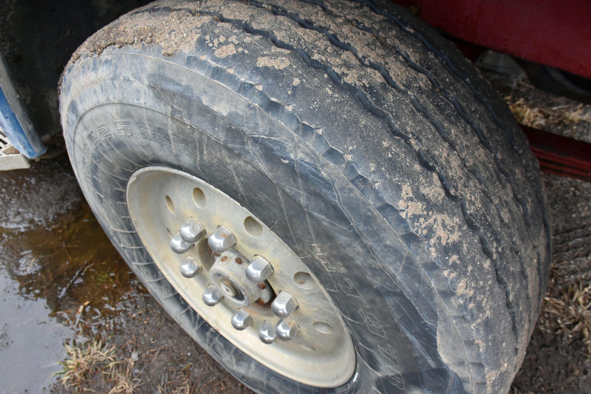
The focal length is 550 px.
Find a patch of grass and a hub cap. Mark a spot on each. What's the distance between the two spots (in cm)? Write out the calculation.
Patch of grass: pixel (85, 363), depth ~ 139.6 cm
Hub cap: pixel (240, 276), depth ~ 109.2 cm
Offset across the image ~ 49.7 cm
Depth offset = 139.6 - 109.2 = 30.4 cm
Total distance = sqrt(offset across the image**2 + depth offset**2) = sqrt(49.7**2 + 30.4**2) = 58.3 cm
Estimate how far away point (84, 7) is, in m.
1.23
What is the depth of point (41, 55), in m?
1.21
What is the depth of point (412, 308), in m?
0.85
